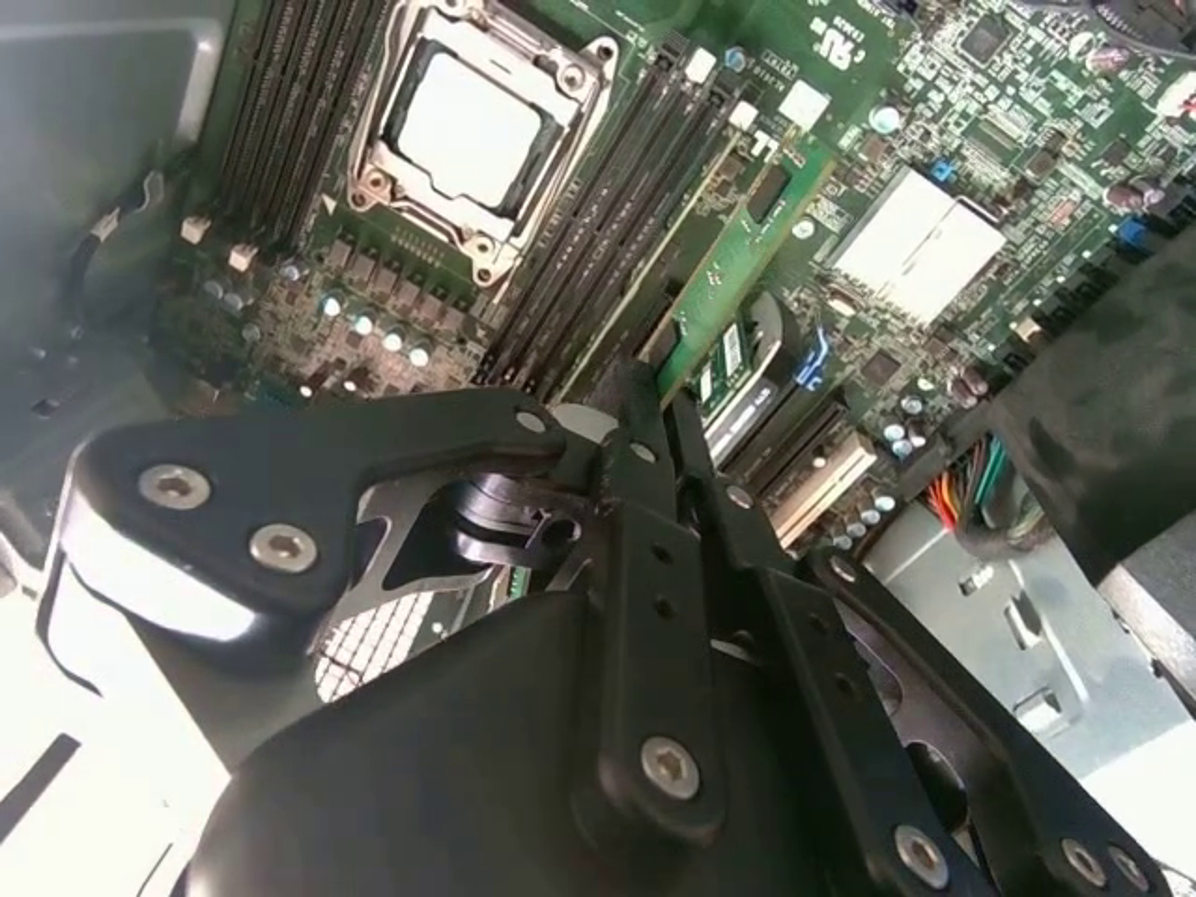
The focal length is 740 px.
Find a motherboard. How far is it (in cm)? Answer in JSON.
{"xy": [832, 210], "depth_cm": 26.8}
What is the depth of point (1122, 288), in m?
0.241
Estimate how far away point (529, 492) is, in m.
0.115
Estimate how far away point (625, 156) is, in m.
0.265
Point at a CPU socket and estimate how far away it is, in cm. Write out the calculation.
Pixel: (479, 126)
Edges: (369, 107), (575, 170)
Apparent span = √((575 − 369)² + (170 − 107)²) = 215 px
True span ≈ 7.7 cm
Depth = focal length × true span / apparent span = 740 × 7.7 / 215 = 26.5 cm
